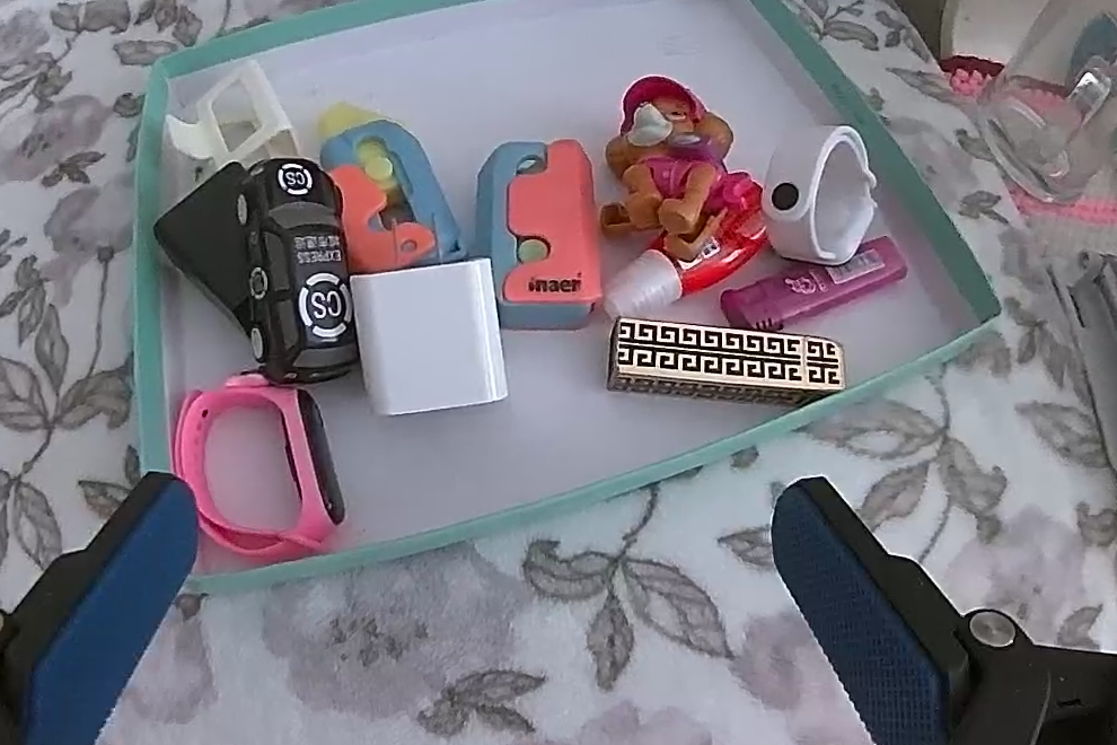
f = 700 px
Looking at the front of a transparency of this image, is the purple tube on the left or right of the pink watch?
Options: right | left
right
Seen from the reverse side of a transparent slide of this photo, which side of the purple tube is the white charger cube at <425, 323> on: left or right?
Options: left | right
right
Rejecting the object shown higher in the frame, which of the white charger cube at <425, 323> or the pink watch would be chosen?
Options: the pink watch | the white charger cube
the pink watch
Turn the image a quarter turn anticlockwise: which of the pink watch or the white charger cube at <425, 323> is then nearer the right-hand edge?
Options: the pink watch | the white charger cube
the pink watch
